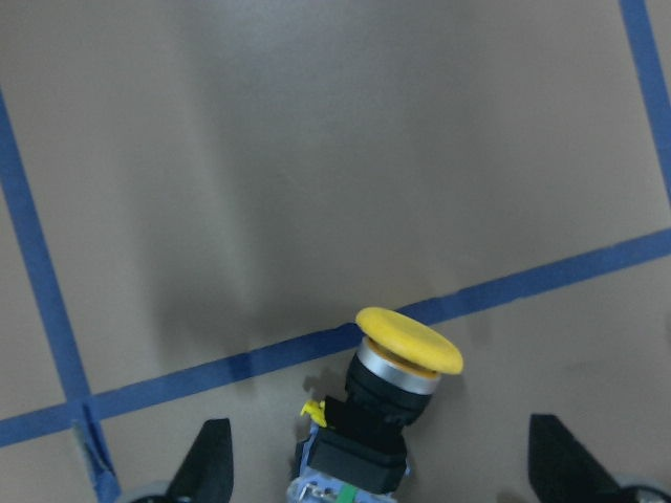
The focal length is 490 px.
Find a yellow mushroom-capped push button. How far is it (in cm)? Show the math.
Location: (396, 332)
Endpoints: (357, 314), (462, 366)
Size in the image = sqrt((462 - 357)^2 + (366 - 314)^2) = 117 px
Physical size ≈ 3.8 cm
Depth = focal length * physical size / size in the image = 490 * 3.8 / 117 = 15.9 cm
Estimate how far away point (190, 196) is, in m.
0.182
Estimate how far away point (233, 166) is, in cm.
18.2
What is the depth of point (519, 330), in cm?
18.6
